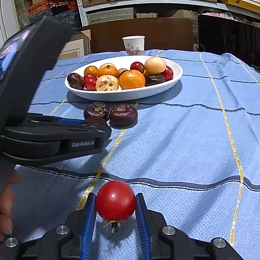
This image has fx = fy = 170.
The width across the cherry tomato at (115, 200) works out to 1 in.
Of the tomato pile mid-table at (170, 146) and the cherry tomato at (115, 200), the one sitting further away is the tomato pile mid-table.
